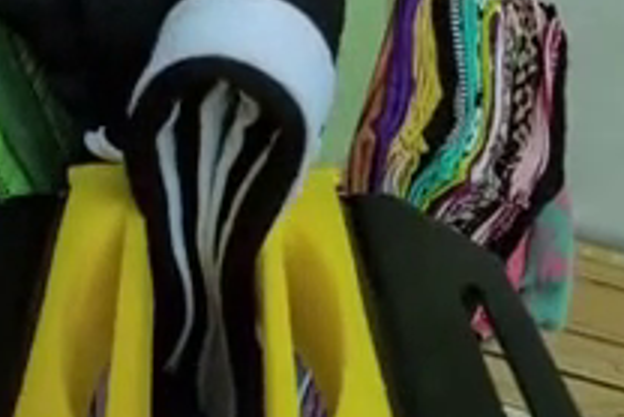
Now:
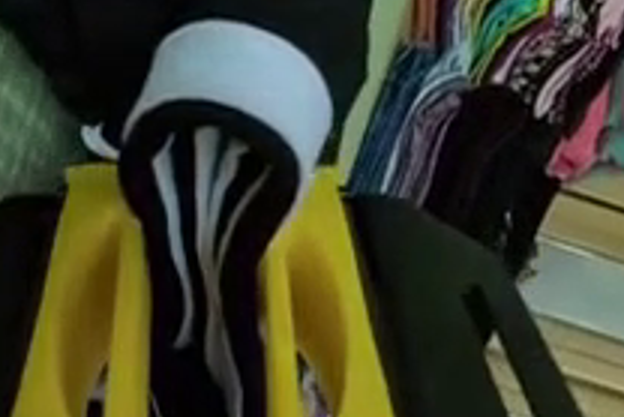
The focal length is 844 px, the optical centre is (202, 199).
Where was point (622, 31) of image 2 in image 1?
[532, 193]
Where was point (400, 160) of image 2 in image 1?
hidden
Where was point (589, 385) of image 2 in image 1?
out of view
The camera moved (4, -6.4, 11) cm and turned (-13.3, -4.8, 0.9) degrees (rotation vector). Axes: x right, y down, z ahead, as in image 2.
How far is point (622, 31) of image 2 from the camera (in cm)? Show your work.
In image 1: (532, 193)
Lens distortion: too large to triangulate
Depth ≈ 87.3 cm
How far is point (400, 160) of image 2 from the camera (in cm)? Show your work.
In image 1: hidden, so can't triangulate
Depth ≈ 88.3 cm
